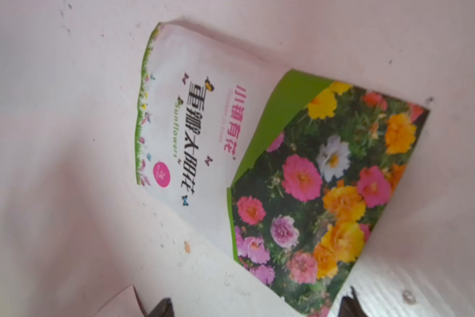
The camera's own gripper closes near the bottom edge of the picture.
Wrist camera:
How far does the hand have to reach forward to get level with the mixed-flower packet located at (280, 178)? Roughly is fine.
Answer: 5 cm
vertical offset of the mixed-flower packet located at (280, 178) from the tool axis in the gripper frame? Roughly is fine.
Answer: Up by 3 cm
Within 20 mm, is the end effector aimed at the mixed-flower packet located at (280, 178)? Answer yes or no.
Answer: No
